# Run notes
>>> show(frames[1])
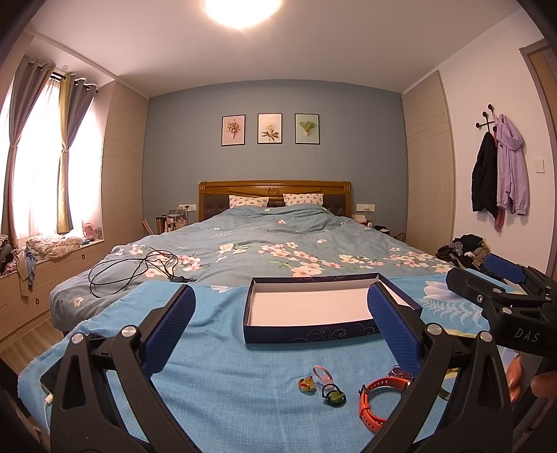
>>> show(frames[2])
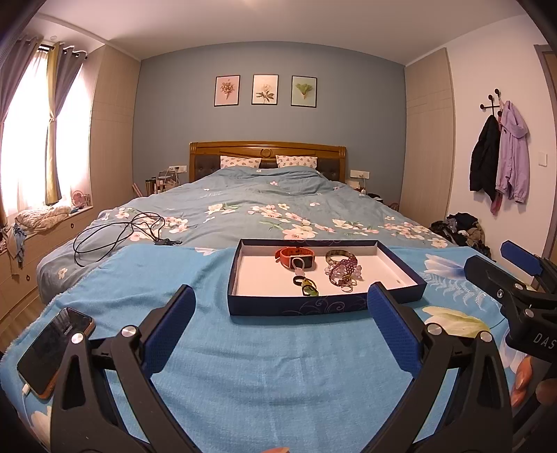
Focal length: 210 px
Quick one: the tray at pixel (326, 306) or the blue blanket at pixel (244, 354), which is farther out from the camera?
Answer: tray
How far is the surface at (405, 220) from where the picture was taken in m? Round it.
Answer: 1.1
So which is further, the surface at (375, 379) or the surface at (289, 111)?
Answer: surface at (289, 111)
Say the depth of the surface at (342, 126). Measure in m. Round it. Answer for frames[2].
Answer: 2.3
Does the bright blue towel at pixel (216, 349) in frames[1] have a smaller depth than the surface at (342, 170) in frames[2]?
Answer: yes
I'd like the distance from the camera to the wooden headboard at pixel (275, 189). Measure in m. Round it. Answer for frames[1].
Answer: 2.4
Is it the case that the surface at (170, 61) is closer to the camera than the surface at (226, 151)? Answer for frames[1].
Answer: yes
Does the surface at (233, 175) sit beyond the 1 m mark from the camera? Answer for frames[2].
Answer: yes
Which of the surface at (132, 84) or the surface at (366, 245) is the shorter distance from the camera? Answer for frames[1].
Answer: surface at (366, 245)
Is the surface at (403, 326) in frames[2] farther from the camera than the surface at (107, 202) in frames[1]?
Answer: no
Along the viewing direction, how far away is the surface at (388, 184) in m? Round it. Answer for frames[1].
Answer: 2.5
